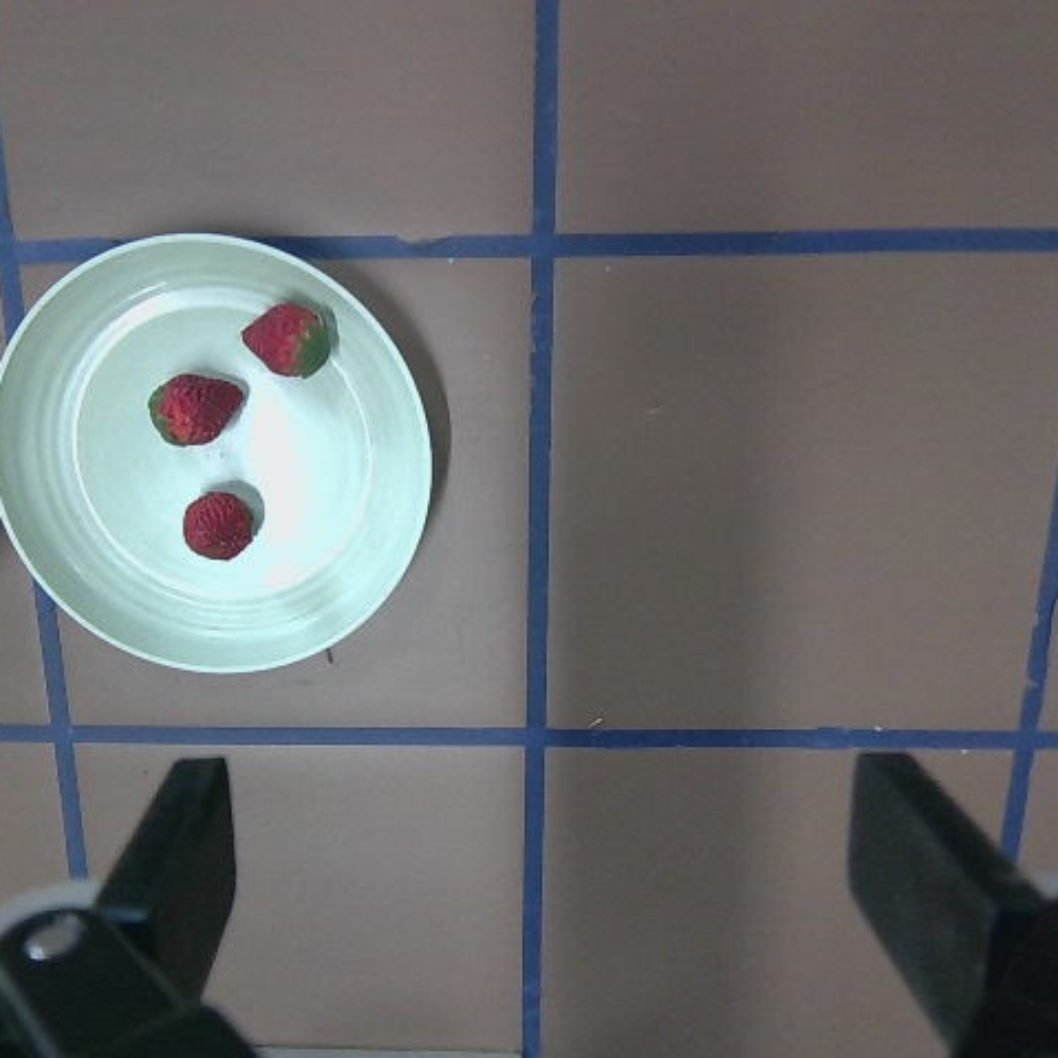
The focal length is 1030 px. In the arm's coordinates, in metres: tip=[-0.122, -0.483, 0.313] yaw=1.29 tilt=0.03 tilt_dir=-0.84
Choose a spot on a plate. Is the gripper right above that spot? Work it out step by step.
Plate: pixel (327, 452)
Spot straight below the gripper: (519, 448)
Error right in the picture: about -0.087 m
Error up in the picture: about 0.000 m
Picture right, in the arm's axes = (cos(yaw), sin(yaw)) = (cos(1.29), sin(1.29)) = (0.277, 0.961)
Picture up, in the arm's axes = (-sin(yaw), cos(yaw)) = (-0.961, 0.277)
Move = error right * picture right + error up * picture up = -0.087 * (0.277, 0.961) + 0.000 * (-0.961, 0.277) = (-0.024, -0.084) m
New position = tip + move = (-0.122, -0.483) + (-0.024, -0.084) = (-0.146, -0.567) m
Distance to move = sqrt((-0.024)^2 + (-0.084)^2) = 0.087 m
Lined up (within 0.02 m)? 0.087 >= 0.02, so no
